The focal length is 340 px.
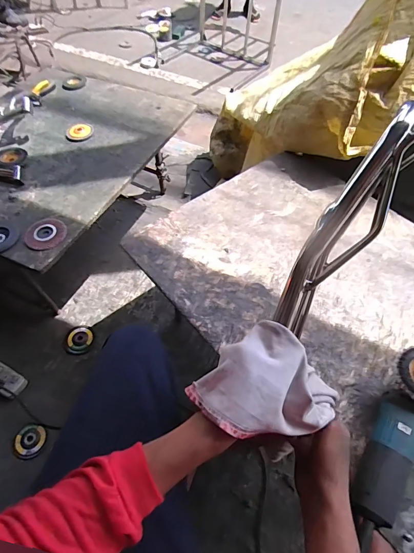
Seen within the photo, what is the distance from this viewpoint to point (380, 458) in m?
0.491

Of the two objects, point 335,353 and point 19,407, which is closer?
point 335,353

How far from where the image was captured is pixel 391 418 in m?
0.522

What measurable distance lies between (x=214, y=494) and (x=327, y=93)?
3.386 feet

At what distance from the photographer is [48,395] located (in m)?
0.998

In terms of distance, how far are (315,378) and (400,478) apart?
0.669 feet

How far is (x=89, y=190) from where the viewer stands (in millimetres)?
903

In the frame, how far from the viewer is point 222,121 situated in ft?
4.615

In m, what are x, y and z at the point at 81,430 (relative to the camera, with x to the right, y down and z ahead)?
(-0.165, 0.203, 0.449)

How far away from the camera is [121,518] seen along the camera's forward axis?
0.305 m

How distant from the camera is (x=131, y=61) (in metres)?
2.399

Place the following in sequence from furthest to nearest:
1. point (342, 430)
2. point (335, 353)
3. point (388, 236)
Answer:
point (388, 236) → point (335, 353) → point (342, 430)

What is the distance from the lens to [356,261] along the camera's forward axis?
2.480ft

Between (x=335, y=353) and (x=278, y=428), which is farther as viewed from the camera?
(x=335, y=353)

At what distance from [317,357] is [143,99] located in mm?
1000

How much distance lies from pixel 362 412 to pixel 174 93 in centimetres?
216.3

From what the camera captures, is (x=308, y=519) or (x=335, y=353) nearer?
(x=308, y=519)

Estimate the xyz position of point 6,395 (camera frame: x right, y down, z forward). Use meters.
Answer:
(-0.559, 0.332, 0.950)

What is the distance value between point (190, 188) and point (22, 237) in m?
0.794

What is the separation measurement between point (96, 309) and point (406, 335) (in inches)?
35.65

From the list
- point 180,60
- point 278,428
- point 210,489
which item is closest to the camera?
point 278,428

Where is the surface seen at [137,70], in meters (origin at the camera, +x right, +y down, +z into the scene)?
(-0.486, -1.430, 2.368)

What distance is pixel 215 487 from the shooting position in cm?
87.6
